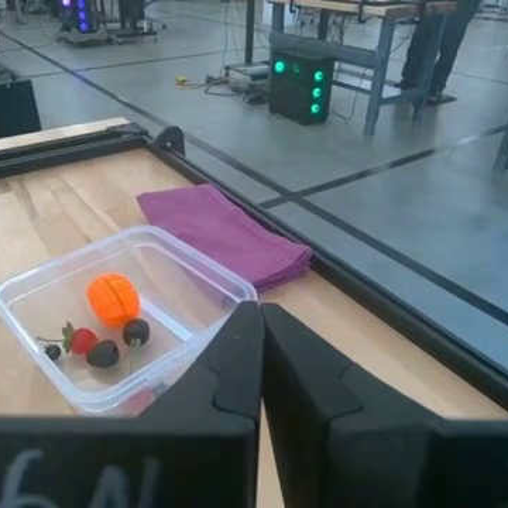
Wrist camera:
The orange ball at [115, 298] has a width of 41 millimetres.
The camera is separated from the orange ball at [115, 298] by 411 millimetres.
